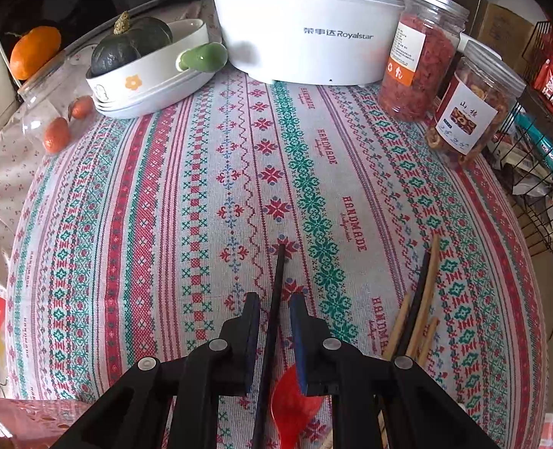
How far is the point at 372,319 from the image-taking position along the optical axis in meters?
0.12

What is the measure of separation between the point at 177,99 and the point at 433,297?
29.6 centimetres

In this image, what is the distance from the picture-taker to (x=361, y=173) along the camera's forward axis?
0.17 m

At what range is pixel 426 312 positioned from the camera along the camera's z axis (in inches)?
4.61

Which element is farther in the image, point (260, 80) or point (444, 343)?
point (260, 80)

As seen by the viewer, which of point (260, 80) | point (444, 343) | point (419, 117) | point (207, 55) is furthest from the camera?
point (260, 80)

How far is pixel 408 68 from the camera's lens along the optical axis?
0.504 ft

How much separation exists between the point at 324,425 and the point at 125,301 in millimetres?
148

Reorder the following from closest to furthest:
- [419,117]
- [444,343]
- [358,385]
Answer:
[358,385] < [444,343] < [419,117]

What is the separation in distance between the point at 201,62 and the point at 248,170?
111mm

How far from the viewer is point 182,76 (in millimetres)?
189

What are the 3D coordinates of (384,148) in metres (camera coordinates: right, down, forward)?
(0.095, -0.068, 0.184)

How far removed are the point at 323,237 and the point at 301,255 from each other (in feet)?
0.06

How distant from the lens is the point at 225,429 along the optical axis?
94 mm

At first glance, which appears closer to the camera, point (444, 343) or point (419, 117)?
point (444, 343)

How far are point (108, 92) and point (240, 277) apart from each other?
231 mm

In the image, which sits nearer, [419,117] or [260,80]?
[419,117]

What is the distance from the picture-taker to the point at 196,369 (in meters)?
0.06

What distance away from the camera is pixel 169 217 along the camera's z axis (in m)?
0.16

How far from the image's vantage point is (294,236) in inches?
5.86

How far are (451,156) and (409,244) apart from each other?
112 mm

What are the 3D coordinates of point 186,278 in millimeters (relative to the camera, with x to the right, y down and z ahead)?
(-57, 33, 138)

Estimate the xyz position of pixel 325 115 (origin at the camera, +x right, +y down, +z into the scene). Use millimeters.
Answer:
(47, -104, 203)
